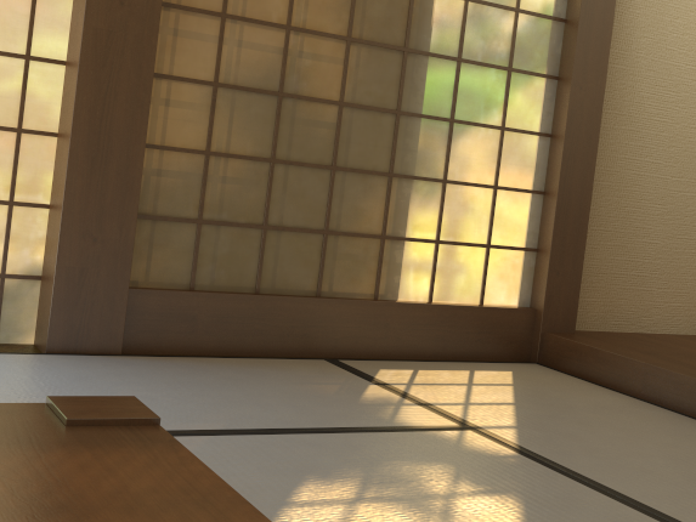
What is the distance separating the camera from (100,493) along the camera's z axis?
1.22 meters

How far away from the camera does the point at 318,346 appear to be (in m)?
4.17

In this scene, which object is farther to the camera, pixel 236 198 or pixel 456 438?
pixel 236 198

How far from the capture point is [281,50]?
3986mm

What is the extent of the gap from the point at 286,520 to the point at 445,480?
0.55 metres

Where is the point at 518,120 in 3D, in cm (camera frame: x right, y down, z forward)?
(72, -59, 451)

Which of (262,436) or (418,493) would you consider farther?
(262,436)

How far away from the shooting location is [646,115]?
4807mm

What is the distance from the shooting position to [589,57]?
453 cm

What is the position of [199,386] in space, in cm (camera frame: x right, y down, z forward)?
(-46, 39, 339)

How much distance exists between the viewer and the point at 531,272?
15.2 feet

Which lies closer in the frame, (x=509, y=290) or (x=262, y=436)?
(x=262, y=436)

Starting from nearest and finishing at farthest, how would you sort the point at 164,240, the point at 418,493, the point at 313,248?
the point at 418,493
the point at 164,240
the point at 313,248

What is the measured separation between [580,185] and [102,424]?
11.2 ft

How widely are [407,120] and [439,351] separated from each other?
951 mm

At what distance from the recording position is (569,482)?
2.75 metres

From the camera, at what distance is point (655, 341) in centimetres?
470

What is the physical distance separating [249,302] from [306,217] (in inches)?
15.6

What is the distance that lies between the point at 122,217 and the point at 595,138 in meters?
2.08

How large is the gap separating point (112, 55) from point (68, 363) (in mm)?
1024

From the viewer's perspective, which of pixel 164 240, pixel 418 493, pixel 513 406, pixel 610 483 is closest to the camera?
pixel 418 493

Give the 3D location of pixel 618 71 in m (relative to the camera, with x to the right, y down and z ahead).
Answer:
(1.21, -0.84, 4.70)

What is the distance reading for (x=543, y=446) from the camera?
123 inches
